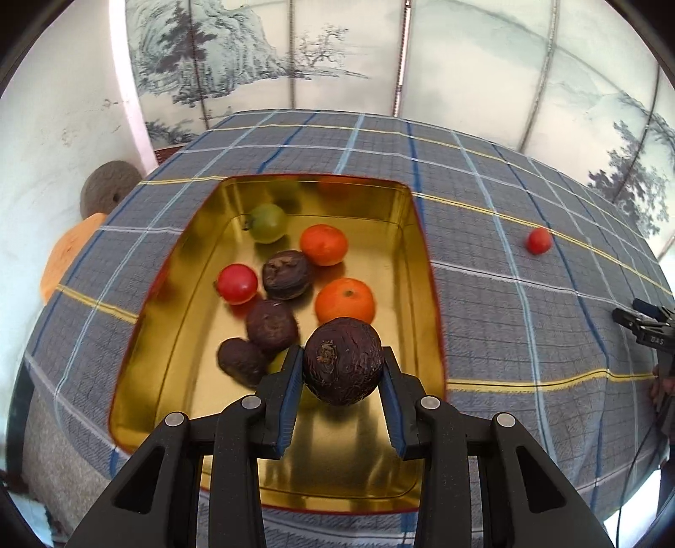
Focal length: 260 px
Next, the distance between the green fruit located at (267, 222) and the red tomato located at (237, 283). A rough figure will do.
6 centimeters

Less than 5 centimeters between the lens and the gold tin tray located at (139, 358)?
nope

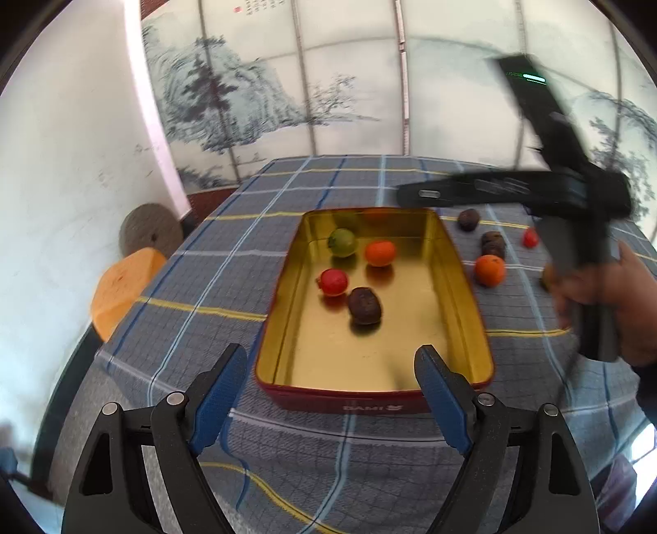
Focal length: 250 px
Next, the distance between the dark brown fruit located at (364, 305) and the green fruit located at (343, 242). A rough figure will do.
10 centimeters

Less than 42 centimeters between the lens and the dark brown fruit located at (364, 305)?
yep

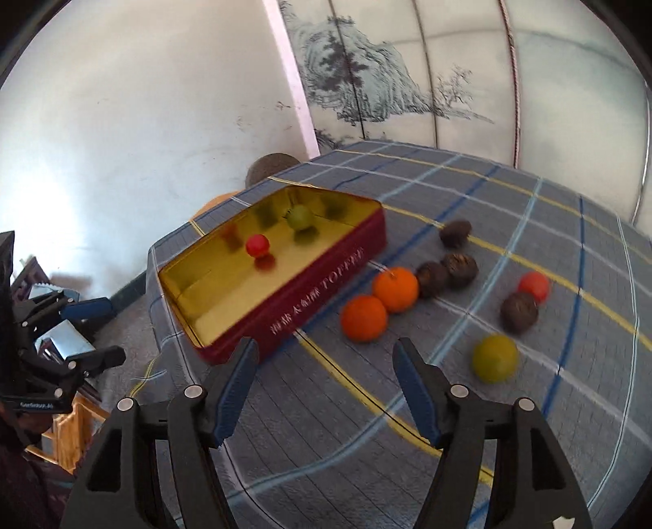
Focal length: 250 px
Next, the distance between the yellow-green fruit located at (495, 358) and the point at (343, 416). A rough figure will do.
11 centimeters

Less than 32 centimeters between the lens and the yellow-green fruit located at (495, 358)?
yep

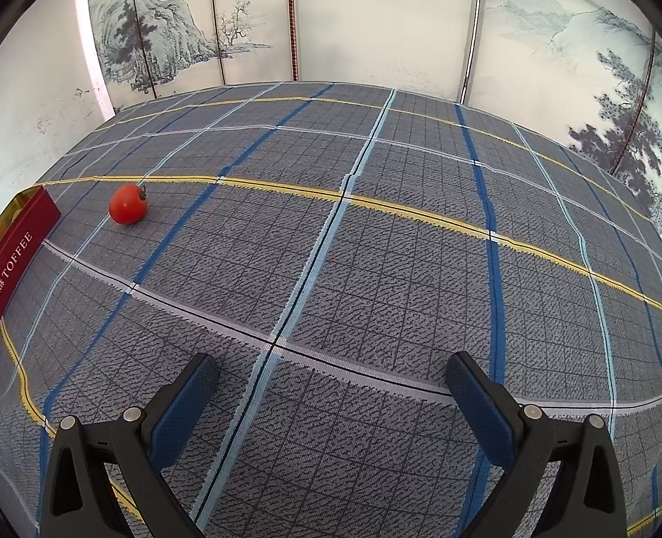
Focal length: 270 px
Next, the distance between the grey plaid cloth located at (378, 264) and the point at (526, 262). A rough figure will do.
11 centimeters

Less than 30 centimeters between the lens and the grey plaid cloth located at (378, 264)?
yep

